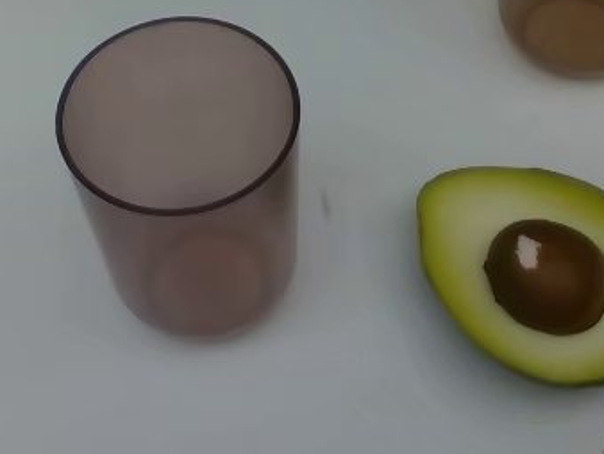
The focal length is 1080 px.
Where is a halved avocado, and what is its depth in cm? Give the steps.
Pixel: (547, 270)
Edge pixels: (550, 172), (550, 381)
Size in pixels = 381 - 172 = 209 px
Real size ≈ 7.2 cm
Depth = focal length × real size / size in pixels = 1080 × 7.2 / 209 = 37.2 cm
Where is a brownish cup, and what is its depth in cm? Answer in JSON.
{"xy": [177, 176], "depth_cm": 39.6}
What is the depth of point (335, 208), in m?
0.41
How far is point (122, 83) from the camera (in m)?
0.35
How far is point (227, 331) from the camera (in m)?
0.38
